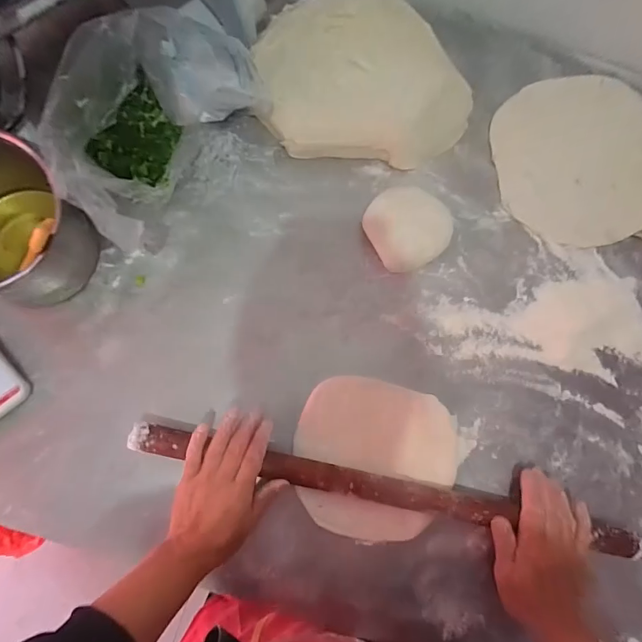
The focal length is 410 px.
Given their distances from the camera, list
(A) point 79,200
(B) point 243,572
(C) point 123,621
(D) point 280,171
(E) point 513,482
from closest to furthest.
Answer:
(C) point 123,621, (A) point 79,200, (B) point 243,572, (E) point 513,482, (D) point 280,171

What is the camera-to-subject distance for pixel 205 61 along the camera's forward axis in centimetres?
40.2

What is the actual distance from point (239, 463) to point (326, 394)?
0.124 m

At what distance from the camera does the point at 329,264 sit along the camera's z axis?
49.6 cm

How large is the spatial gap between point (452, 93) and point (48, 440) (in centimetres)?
61.8

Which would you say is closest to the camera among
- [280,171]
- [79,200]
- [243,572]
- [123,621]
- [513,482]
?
[123,621]

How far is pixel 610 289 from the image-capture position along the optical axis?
1.740 ft

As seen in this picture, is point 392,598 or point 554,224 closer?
point 392,598

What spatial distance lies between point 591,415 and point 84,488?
1.947 feet

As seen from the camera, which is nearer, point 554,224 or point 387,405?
point 387,405

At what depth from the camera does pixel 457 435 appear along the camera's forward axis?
0.466 m

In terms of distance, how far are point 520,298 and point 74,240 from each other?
1.680 ft

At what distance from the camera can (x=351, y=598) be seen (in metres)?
0.426

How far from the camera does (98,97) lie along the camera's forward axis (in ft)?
1.260

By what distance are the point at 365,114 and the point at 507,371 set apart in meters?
0.345

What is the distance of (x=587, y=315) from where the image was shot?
0.517 m

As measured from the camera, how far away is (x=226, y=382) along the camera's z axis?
45.8cm

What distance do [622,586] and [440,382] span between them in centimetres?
32.3

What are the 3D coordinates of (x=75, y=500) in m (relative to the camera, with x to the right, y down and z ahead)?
(-0.269, 0.197, 0.421)

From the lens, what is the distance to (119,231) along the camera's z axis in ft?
1.265

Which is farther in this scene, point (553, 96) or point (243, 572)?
point (553, 96)

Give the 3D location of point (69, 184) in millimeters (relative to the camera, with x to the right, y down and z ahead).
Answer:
(-219, -117, 362)

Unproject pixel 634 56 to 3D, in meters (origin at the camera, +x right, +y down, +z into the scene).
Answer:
(0.517, -0.432, 0.727)
